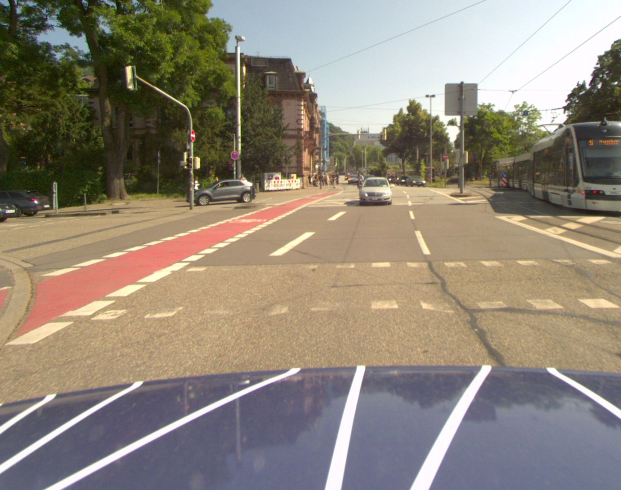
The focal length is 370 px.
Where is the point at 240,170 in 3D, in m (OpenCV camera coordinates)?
(-5.58, -6.21, 31.13)

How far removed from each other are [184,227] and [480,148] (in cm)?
5958

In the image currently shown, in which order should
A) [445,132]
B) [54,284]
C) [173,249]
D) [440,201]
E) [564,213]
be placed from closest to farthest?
[54,284], [173,249], [564,213], [440,201], [445,132]

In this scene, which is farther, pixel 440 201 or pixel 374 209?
pixel 440 201

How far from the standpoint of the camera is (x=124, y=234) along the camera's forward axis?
12.7 m

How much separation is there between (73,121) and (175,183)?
15924 millimetres

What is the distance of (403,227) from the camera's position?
1214 centimetres

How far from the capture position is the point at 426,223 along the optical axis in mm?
12984

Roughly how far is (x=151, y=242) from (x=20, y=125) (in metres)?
38.6

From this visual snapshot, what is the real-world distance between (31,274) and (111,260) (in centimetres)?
128

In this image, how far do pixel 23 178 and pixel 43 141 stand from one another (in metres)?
10.4

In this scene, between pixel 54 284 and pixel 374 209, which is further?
pixel 374 209

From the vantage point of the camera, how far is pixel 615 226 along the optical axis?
35.9 feet

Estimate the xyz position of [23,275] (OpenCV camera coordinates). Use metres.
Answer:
(-5.25, 0.48, 7.95)

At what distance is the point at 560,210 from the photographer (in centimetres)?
1618

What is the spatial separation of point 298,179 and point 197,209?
54.1 ft

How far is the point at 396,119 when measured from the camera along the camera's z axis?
63.6 meters

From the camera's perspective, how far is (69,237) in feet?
41.8

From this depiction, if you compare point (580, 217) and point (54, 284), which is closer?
point (54, 284)

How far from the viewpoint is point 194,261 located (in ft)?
26.8

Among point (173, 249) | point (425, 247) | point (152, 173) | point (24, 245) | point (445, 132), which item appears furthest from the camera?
point (445, 132)

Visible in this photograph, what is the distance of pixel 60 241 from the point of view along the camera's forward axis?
12.1m

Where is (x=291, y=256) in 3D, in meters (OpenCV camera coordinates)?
(-0.33, 0.20, 8.14)
